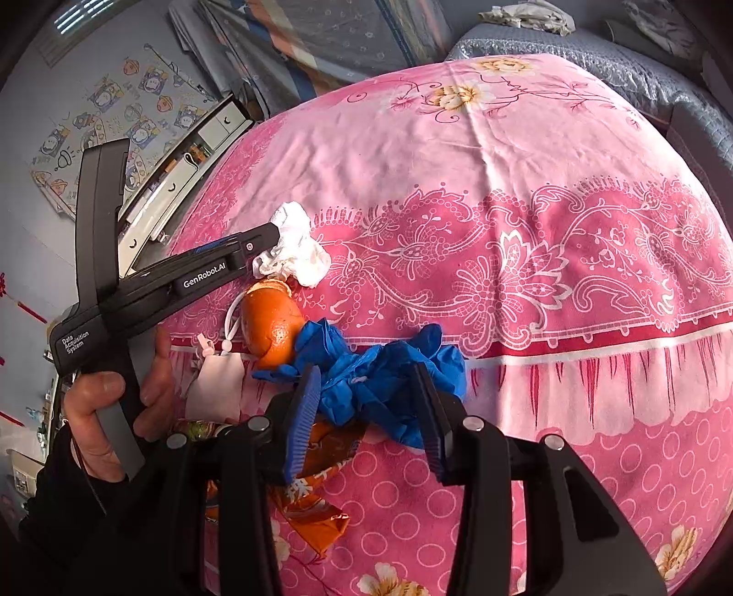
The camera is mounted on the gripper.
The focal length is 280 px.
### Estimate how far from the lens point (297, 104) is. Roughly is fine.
Roughly 184 centimetres.

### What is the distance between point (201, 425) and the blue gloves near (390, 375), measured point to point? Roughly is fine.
Roughly 12 centimetres.

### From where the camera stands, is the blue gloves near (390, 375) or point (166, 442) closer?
Point (166, 442).

